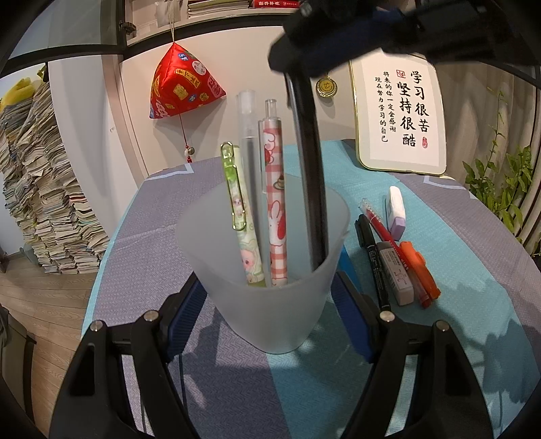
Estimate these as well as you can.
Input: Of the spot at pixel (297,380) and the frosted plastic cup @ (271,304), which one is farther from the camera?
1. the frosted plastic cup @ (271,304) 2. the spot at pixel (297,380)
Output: 2
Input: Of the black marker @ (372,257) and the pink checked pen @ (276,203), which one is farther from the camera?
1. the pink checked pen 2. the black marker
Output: 2
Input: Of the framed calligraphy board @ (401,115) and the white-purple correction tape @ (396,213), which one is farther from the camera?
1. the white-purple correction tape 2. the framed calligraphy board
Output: 2
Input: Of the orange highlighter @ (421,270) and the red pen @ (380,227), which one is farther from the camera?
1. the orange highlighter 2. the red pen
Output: 2
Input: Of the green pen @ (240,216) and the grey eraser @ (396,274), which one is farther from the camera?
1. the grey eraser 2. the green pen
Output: 1
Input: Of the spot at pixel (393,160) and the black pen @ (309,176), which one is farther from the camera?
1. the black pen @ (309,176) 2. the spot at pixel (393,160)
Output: 2
